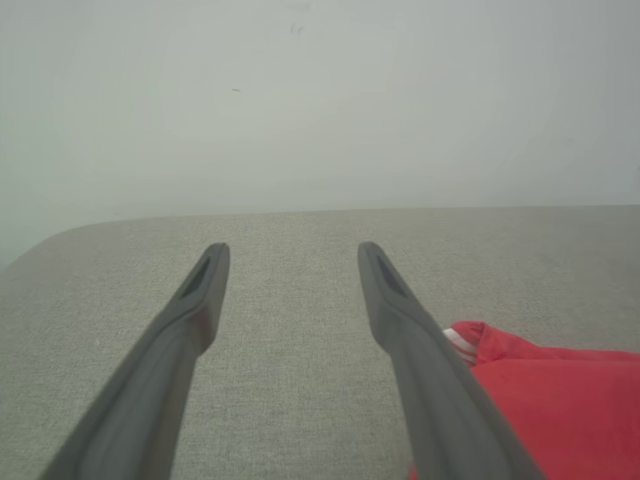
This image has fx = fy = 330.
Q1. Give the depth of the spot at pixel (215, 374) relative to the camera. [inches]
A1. About 9.4 in

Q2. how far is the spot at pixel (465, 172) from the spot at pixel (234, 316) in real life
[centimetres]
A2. About 56.2 cm

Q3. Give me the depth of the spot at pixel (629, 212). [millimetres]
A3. About 488 mm

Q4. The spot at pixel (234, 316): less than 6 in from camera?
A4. No

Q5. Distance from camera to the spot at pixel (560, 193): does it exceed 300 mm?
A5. Yes

